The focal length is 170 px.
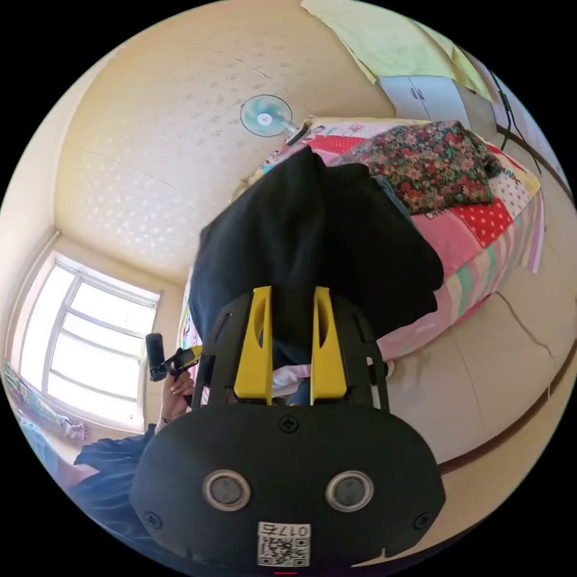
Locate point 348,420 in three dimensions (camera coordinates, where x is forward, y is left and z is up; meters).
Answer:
(0.044, -0.020, -0.041)

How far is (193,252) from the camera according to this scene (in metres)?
2.091

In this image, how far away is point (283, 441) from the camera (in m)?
0.039

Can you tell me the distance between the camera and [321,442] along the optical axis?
3.9 cm

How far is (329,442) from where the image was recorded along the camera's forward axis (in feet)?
0.126

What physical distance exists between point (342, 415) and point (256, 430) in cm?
2.8

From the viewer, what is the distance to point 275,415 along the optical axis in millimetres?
46

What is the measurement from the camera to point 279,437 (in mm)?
40

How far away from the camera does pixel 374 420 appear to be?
0.043 metres

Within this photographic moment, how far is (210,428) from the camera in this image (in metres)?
0.041

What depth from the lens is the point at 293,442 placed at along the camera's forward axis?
0.039 metres

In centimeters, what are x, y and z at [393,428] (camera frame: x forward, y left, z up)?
(4.0, -3.6, -4.6)

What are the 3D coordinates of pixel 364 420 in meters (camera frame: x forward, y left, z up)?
(0.043, -0.025, -0.042)
